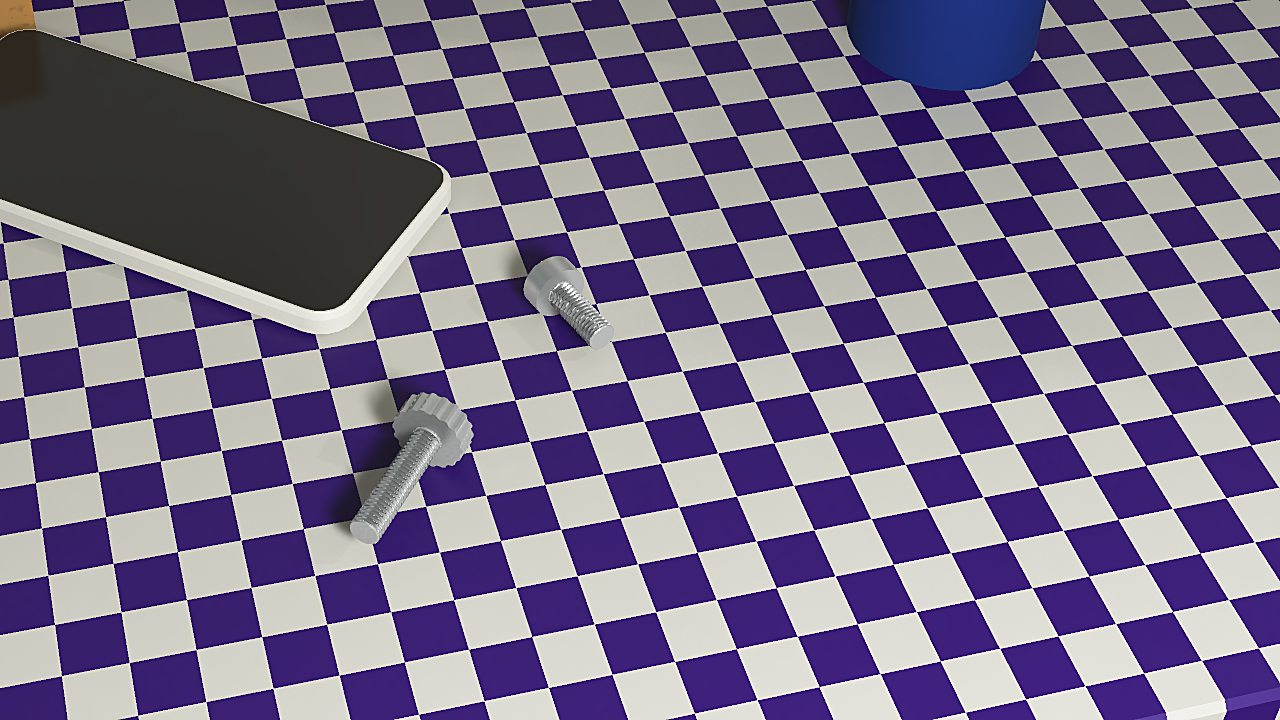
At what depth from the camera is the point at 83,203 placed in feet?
1.940

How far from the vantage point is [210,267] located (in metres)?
0.576

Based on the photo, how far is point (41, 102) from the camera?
2.039 feet

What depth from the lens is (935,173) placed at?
0.634 meters

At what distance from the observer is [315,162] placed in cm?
60.9

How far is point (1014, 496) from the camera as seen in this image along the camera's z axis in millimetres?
544

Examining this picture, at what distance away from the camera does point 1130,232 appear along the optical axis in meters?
0.619

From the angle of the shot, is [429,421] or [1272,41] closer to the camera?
[429,421]

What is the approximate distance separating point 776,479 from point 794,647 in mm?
53

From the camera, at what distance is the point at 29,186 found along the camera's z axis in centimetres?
59.5

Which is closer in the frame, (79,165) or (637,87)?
(79,165)

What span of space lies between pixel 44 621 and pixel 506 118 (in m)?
0.217

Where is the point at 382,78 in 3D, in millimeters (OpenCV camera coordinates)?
(-78, -85, 651)

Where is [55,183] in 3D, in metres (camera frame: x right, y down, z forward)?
(-0.161, -0.049, 0.597)

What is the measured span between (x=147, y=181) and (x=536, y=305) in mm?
117

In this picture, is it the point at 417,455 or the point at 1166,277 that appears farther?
the point at 1166,277

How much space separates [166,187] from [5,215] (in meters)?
0.044
